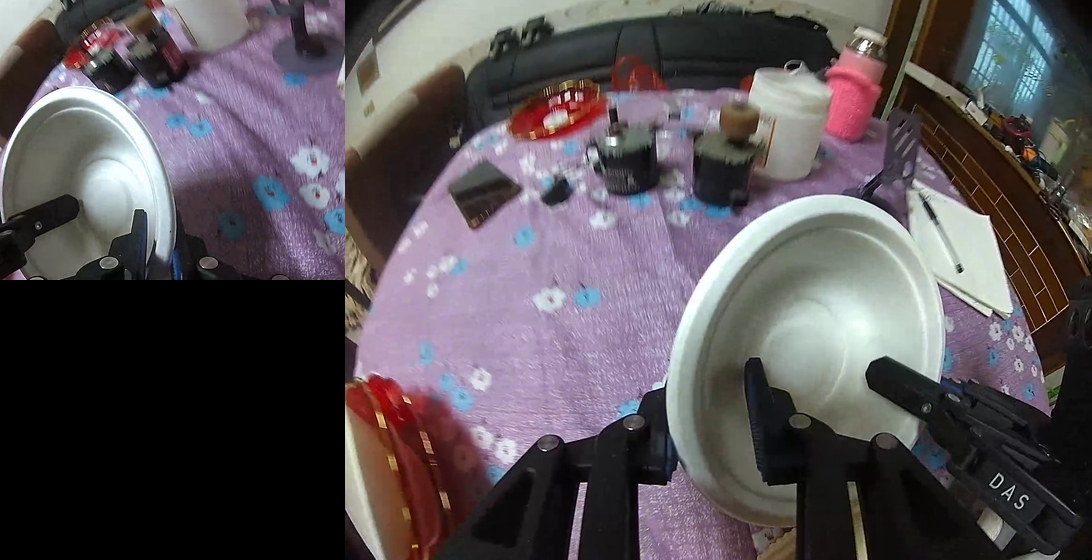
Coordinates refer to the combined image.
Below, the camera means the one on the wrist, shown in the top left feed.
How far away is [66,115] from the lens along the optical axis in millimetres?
135

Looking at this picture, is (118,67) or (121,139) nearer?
(121,139)

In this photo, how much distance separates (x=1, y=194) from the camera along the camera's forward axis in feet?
0.423

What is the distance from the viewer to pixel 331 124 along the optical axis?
5.94 inches

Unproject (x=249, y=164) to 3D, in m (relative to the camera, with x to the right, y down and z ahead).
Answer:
(0.057, 0.018, 0.169)

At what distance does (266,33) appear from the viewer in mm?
252

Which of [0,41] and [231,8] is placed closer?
[231,8]

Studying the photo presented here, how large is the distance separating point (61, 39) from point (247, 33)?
1.543 metres

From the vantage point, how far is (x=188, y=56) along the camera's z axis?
0.295 m

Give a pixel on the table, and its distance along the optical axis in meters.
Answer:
(271, 139), 0.171 meters

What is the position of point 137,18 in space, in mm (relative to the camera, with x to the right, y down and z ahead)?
(-35, -133, 232)

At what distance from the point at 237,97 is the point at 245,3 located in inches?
8.31

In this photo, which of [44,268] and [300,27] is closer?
[44,268]

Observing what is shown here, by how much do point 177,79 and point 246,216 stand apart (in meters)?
0.177

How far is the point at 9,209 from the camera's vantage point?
0.132m

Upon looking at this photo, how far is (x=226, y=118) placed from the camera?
0.205 meters

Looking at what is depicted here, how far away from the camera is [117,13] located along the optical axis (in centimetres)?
125.0

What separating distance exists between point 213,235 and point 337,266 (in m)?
0.087
